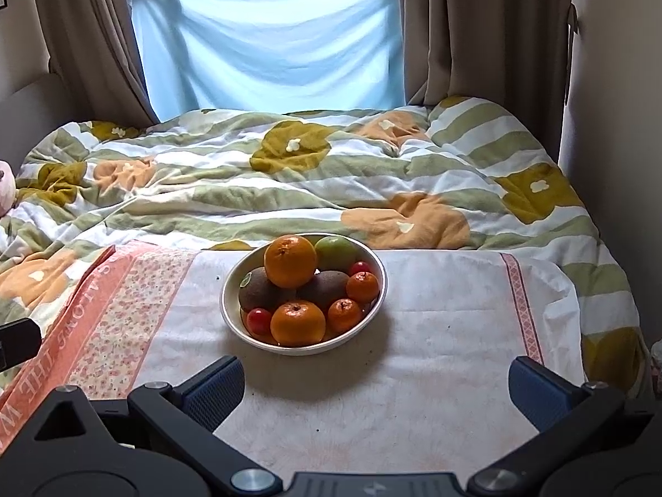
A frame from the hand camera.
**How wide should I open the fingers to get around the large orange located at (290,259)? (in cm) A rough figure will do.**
6 centimeters wide.

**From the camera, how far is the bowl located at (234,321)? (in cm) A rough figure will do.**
About 46 centimeters from the camera.

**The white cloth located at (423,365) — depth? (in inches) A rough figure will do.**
The depth is 17 inches.

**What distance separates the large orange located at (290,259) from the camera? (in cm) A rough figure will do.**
That's 45 centimeters.

